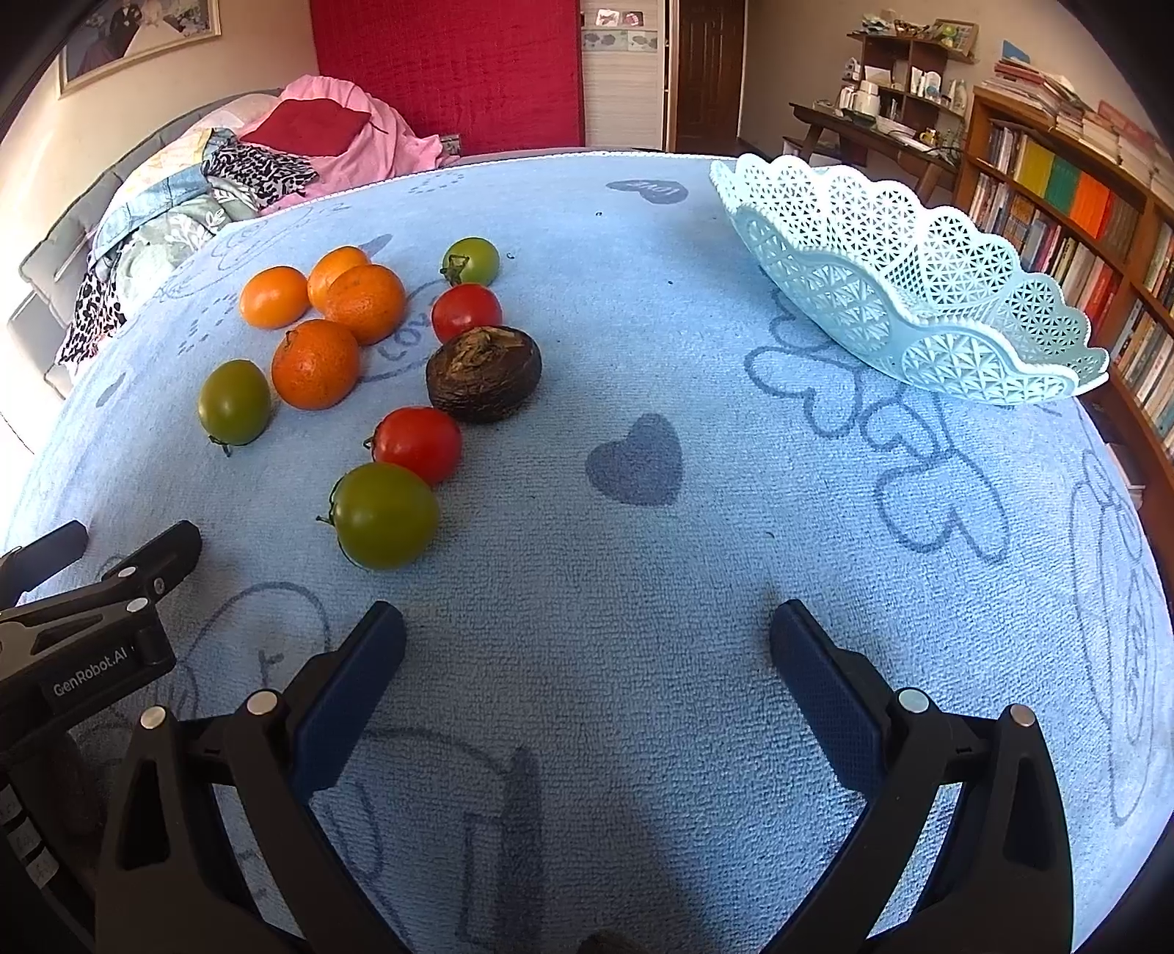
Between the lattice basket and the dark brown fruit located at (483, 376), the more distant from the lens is the lattice basket.
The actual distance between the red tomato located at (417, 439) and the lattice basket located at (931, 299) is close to 28.3cm.
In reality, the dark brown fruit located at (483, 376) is 4.0cm wide.
